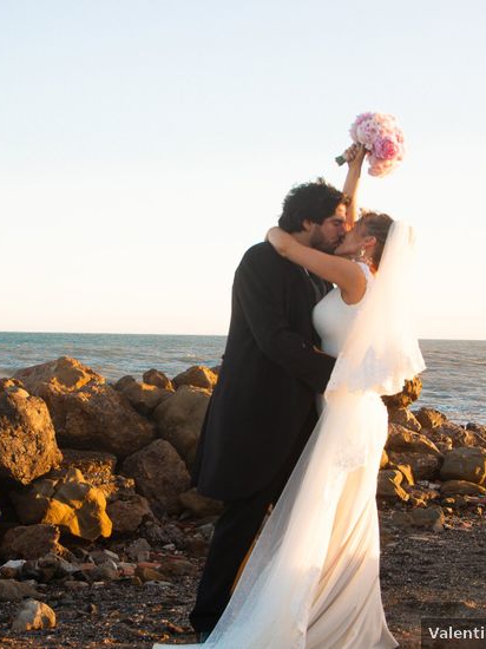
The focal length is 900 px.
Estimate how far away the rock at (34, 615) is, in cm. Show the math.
Opposite edges: (11, 621), (57, 621)
Actual size ≈ 25.9 cm
Size in the image = 57 - 11 = 46 px
Depth = focal length · actual size / size in the image = 900 · 25.9 / 46 = 506.7 cm
